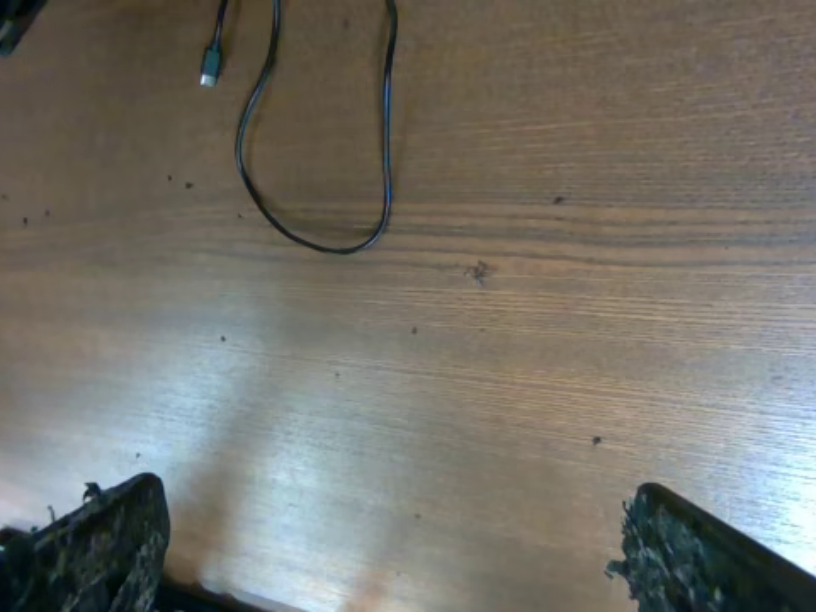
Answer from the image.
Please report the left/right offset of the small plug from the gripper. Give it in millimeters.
left by 116 mm
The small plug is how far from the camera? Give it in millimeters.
330 mm
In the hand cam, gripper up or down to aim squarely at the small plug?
up
